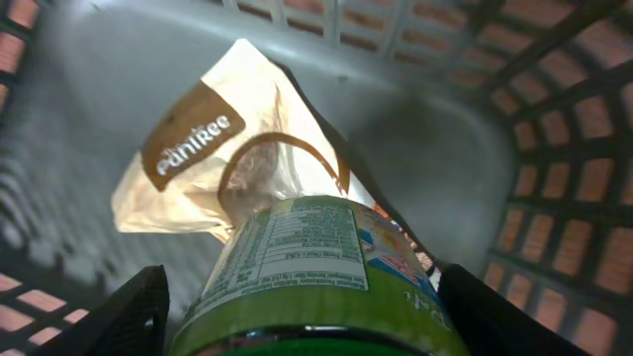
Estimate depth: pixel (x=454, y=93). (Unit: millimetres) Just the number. 214
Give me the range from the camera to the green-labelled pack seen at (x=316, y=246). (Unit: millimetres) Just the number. 76
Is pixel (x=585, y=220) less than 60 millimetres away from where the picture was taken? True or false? false
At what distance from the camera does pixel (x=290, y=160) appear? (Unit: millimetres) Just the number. 221
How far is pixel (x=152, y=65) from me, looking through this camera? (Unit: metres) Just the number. 0.24
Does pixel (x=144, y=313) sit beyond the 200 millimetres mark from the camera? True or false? false
